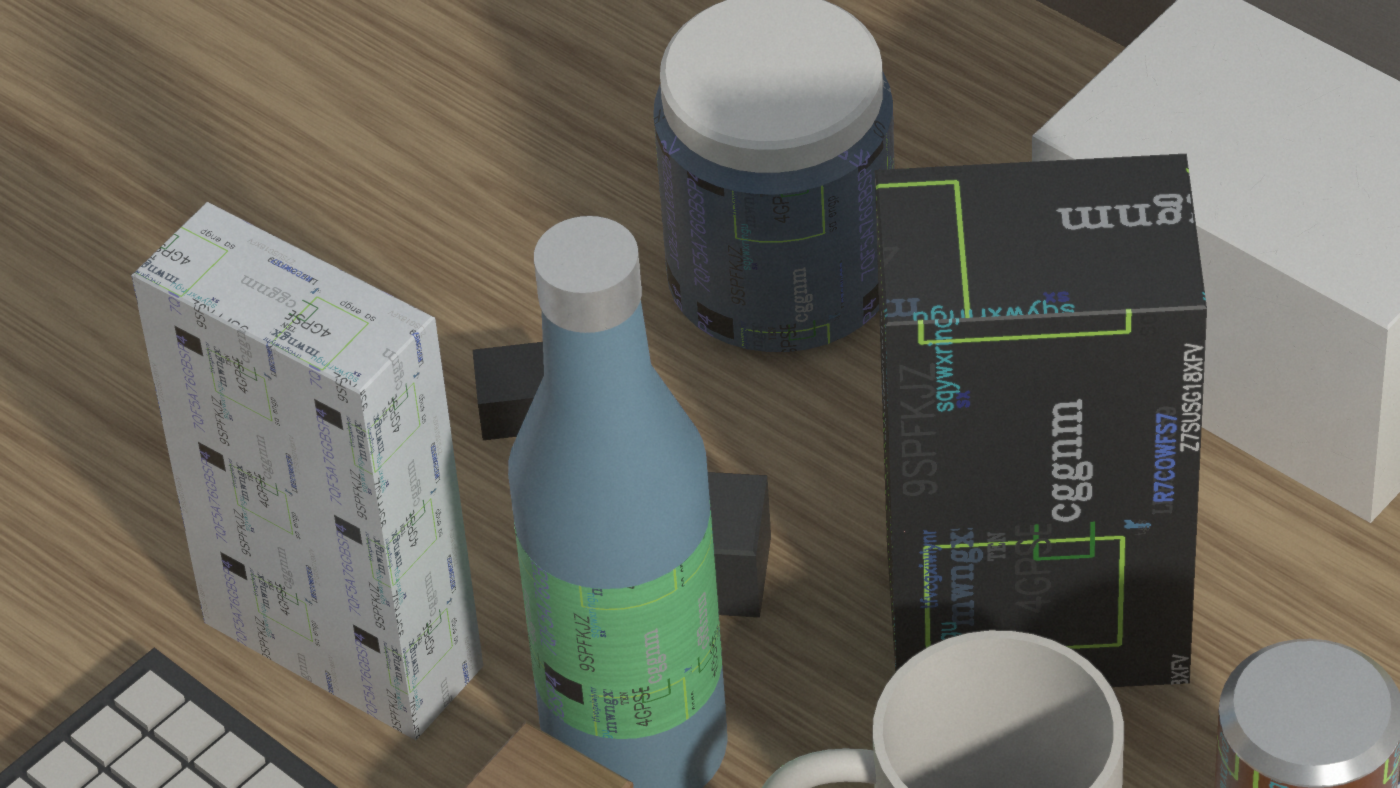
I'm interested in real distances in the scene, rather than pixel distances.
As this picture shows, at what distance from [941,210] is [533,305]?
26.6cm

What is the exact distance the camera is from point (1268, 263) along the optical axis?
1.51 m

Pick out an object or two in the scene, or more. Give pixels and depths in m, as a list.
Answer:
- bottle (615,528): 1.389 m
- block (506,386): 1.592 m

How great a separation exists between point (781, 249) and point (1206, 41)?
6.26 inches

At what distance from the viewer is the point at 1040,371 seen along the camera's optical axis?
140.0 centimetres

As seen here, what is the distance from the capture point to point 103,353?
1.64 meters

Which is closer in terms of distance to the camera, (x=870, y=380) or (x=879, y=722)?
(x=879, y=722)

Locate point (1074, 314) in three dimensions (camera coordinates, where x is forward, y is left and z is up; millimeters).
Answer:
(1382, -111, 23)

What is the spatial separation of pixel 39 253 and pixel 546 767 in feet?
1.08

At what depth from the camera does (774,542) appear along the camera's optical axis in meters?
1.57

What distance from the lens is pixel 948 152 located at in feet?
5.51

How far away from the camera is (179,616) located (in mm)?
1558

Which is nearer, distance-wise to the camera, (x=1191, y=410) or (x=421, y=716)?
(x=1191, y=410)

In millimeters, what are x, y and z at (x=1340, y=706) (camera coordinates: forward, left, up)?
(1342, -184, -90)

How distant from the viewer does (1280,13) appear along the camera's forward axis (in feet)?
6.07

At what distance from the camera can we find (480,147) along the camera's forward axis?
5.558 feet

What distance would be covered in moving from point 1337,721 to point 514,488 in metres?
0.26

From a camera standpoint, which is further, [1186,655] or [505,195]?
[505,195]
